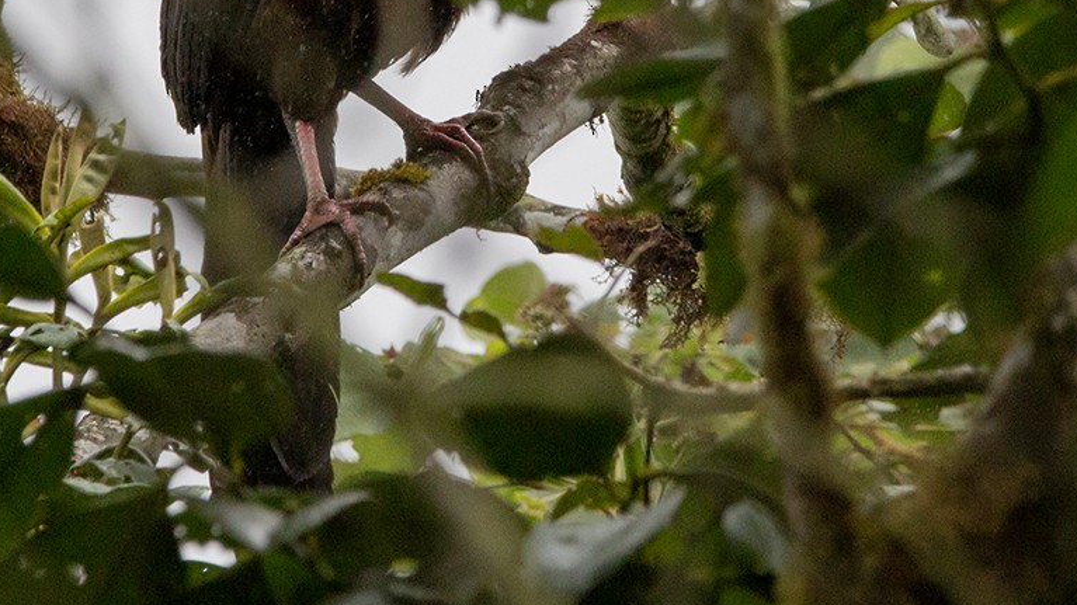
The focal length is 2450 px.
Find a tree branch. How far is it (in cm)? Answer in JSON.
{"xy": [443, 194], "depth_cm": 149.0}
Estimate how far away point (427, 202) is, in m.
1.478
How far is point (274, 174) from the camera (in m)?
1.675
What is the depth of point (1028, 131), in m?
0.794
